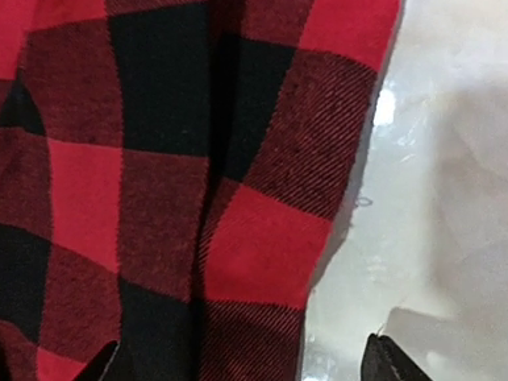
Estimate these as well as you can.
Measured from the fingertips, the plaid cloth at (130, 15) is 0.092 m away.
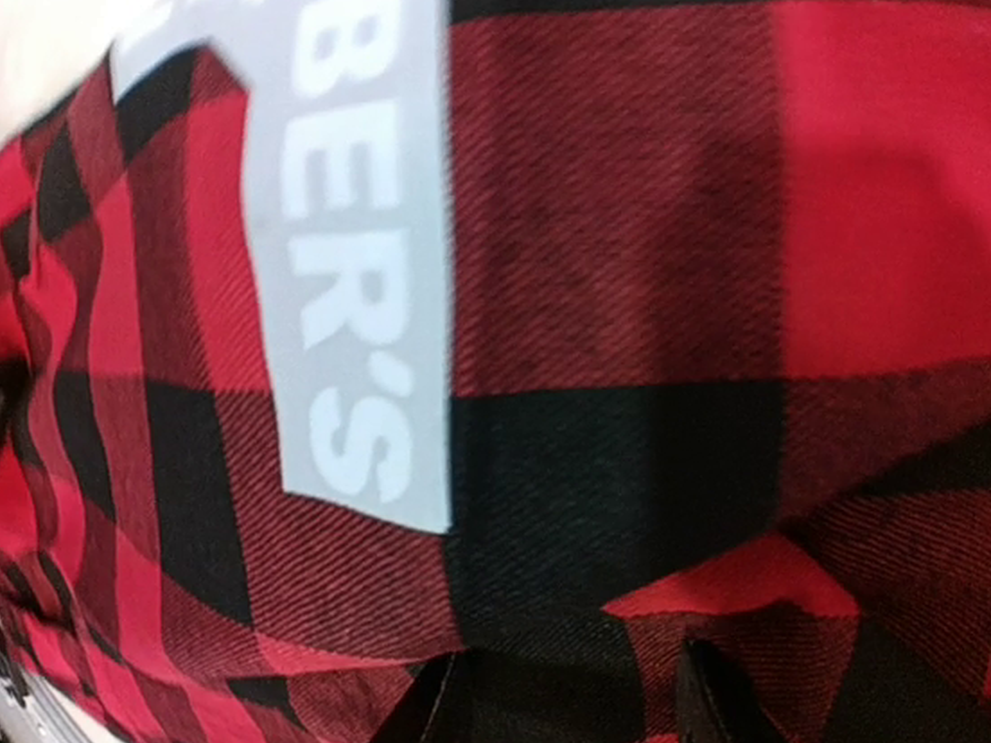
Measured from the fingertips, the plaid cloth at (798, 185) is 0.082 m away.
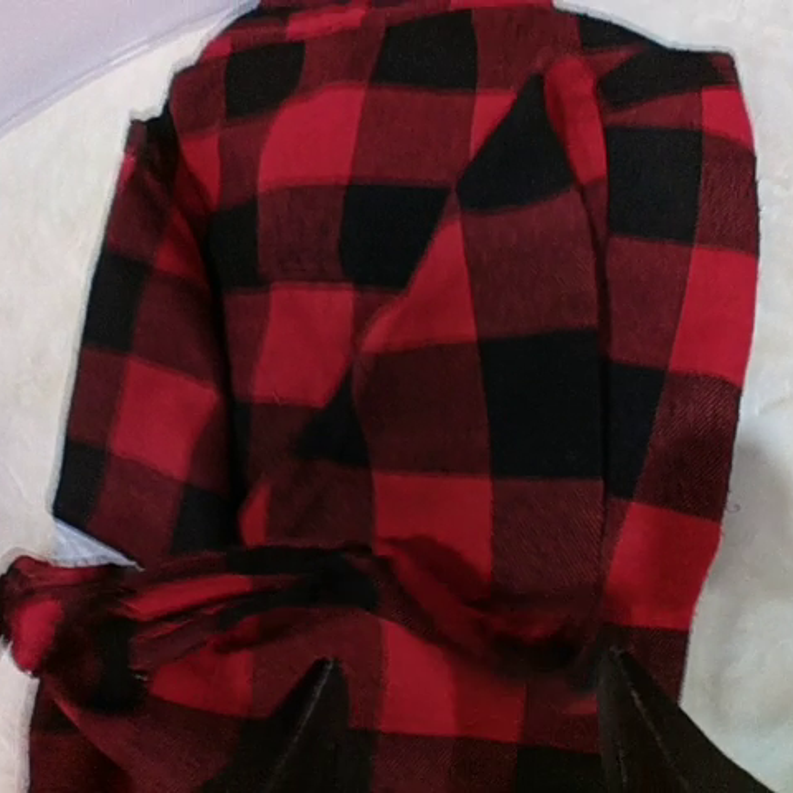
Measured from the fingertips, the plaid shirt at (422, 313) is 0.094 m away.
